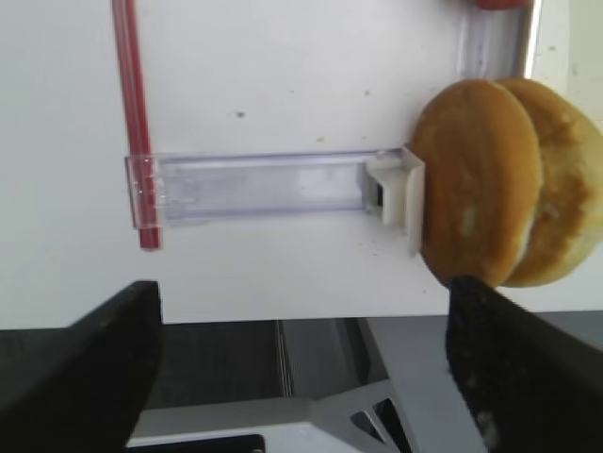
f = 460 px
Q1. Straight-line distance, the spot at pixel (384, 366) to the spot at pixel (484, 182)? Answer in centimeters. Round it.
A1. 39 cm

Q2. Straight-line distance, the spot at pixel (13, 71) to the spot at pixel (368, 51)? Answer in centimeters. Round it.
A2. 17 cm

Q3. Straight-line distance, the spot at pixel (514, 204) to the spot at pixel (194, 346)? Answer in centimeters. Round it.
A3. 103 cm

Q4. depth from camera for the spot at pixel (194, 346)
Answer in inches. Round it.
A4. 42 in

